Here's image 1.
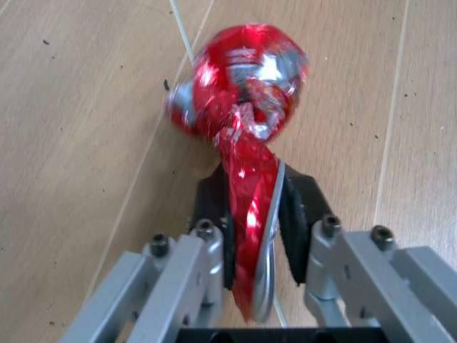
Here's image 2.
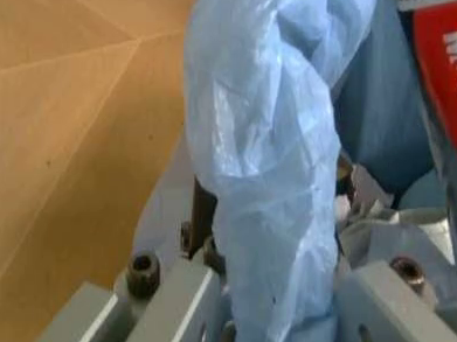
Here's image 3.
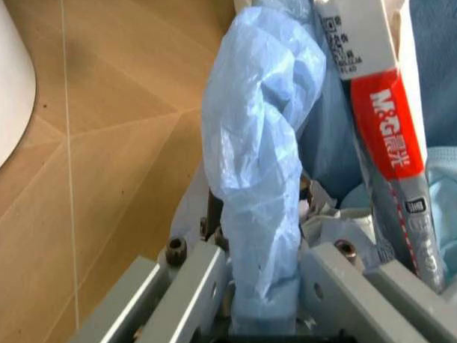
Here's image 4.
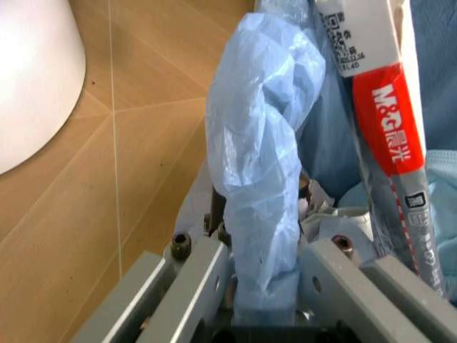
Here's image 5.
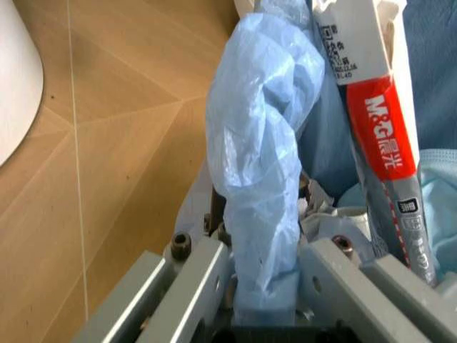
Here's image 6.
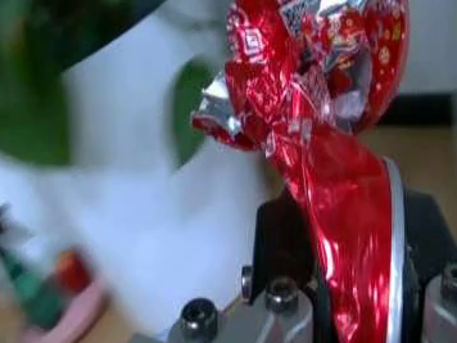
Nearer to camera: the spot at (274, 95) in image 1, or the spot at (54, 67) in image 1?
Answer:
spot at (274, 95) in image 1
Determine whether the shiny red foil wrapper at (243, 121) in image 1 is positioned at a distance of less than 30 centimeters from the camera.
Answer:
yes
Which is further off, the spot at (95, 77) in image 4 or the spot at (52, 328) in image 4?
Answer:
spot at (95, 77) in image 4
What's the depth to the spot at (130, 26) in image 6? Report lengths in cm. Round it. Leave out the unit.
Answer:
56
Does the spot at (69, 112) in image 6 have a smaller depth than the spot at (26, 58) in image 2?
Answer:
no
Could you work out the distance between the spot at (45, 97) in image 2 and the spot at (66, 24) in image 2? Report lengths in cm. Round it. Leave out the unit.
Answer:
8
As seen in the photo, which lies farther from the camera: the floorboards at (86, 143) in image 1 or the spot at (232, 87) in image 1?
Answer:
floorboards at (86, 143) in image 1
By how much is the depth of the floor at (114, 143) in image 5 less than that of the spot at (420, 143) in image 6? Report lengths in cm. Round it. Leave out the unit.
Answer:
41
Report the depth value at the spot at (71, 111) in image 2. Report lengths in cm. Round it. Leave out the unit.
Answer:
41
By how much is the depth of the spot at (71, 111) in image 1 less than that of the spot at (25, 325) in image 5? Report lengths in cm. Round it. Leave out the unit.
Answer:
15
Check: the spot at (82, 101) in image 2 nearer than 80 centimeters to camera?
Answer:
yes
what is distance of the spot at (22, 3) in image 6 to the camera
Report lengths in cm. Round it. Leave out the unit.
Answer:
40
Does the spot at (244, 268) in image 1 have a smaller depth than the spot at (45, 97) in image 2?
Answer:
yes
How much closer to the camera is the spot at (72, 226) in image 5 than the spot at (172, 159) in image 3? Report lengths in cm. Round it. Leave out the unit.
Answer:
7
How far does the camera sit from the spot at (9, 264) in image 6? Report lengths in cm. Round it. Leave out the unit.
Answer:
88
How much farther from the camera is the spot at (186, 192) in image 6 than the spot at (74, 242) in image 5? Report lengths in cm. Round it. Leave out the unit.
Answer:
32
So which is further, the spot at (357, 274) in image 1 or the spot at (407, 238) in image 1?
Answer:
spot at (407, 238) in image 1
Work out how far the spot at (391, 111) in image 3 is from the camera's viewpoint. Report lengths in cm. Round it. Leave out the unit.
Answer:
9
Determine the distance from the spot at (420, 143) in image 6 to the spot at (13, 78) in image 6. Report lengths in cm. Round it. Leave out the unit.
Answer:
72
